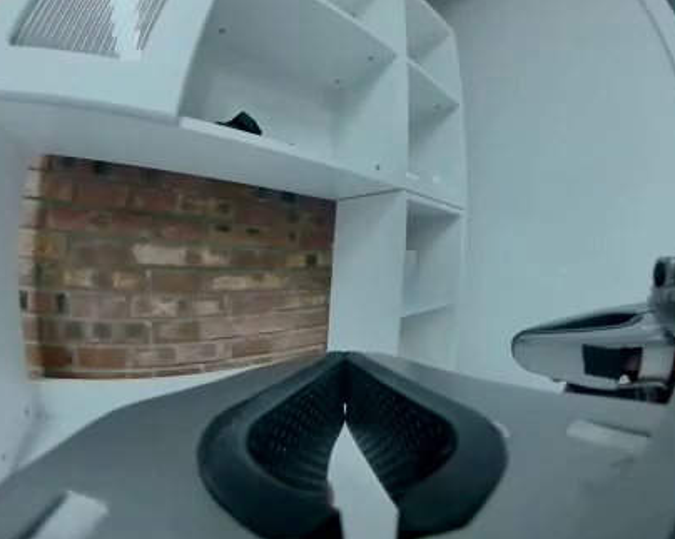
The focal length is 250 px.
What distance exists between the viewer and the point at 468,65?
860 millimetres

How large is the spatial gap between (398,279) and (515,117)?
0.878 m

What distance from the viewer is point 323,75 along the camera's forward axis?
54.3 cm

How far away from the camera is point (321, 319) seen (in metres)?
0.791

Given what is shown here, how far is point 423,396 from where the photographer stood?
0.068 meters

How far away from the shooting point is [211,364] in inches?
23.44

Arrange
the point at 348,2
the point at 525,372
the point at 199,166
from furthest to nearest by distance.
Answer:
1. the point at 525,372
2. the point at 348,2
3. the point at 199,166

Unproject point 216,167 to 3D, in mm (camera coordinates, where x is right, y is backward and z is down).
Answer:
(-218, -401, -176)

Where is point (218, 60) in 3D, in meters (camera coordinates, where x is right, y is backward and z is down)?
(-0.284, -0.430, -0.468)

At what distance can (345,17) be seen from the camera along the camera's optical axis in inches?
13.47

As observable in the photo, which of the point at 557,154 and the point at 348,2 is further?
the point at 557,154

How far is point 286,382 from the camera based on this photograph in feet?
0.266

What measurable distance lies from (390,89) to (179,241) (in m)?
0.593

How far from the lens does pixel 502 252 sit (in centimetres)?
85.1

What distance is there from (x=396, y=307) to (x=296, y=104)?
56.2 centimetres

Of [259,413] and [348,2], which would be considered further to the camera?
[348,2]

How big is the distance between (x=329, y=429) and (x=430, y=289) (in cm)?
70.1

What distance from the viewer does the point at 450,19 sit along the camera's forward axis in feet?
2.880

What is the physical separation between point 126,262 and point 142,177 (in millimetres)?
188

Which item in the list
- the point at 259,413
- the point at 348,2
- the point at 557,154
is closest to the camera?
the point at 259,413

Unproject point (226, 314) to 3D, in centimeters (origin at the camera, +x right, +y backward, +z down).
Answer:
(-27.7, -61.0, 11.7)

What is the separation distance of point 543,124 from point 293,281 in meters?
1.057

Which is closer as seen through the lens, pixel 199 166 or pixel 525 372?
pixel 199 166
